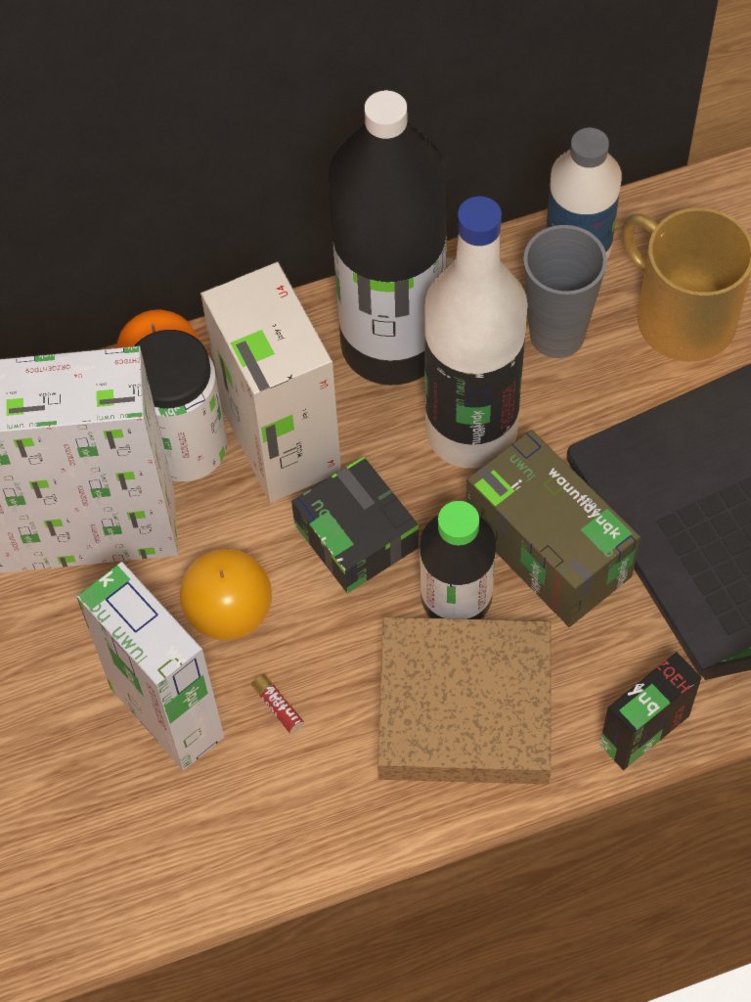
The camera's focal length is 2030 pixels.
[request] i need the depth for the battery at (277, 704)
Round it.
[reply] 1.5 m
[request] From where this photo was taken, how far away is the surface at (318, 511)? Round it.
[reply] 1.6 m
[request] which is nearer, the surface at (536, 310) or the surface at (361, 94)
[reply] The surface at (536, 310)
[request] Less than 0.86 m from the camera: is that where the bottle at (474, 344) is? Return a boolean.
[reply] False
